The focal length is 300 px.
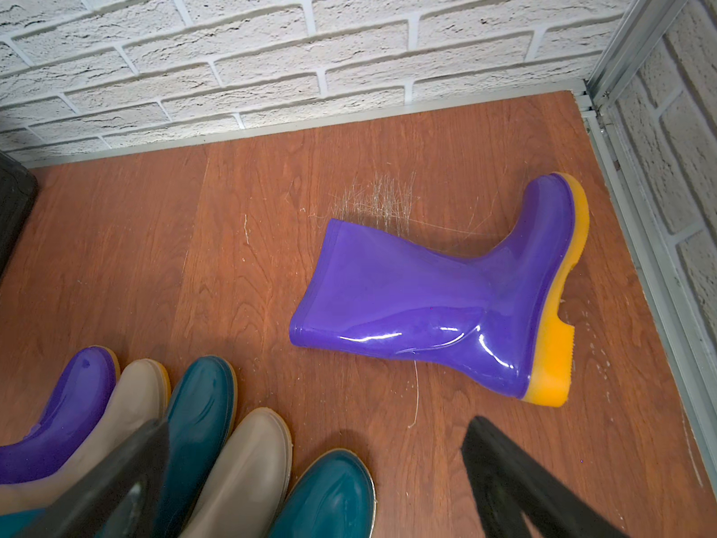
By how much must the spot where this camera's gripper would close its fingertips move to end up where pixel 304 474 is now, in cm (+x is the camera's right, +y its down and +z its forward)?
(-4.7, 15.5, 22.5)

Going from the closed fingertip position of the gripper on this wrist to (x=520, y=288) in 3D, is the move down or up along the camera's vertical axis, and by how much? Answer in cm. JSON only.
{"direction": "up", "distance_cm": 3.2}

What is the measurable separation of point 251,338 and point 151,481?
33.7cm

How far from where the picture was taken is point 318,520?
28.7 centimetres

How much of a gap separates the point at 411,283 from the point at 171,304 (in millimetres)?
351

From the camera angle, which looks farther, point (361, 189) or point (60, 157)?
point (60, 157)

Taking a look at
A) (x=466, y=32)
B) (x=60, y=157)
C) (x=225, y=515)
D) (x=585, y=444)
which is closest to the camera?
(x=225, y=515)

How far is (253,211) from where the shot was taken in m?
0.46

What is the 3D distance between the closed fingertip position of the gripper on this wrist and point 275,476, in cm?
27.6

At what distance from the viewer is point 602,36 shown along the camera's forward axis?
1.438ft

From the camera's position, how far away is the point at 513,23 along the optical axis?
0.44 metres

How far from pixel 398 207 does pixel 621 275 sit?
0.26 m

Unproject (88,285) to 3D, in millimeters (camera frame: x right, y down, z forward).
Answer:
(-456, 27, 451)

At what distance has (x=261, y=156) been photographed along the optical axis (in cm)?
50.1

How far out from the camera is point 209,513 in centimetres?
26.5

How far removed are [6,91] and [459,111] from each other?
728mm

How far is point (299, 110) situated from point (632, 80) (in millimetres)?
444

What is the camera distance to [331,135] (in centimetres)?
50.0

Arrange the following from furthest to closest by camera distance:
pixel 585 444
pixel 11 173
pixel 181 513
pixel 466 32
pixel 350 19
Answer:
1. pixel 11 173
2. pixel 466 32
3. pixel 350 19
4. pixel 585 444
5. pixel 181 513

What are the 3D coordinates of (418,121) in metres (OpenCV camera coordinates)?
(0.090, -0.216, 0.488)

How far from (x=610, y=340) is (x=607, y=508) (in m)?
0.15

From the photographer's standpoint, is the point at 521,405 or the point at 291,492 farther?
the point at 521,405

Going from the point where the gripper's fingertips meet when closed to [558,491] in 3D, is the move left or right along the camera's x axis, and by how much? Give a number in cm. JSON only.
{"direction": "right", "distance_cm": 5.5}

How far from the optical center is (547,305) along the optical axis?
0.30 meters

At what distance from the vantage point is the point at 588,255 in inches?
15.65

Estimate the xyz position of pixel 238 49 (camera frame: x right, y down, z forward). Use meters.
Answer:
(-0.175, -0.298, 0.412)

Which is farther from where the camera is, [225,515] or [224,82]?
[224,82]
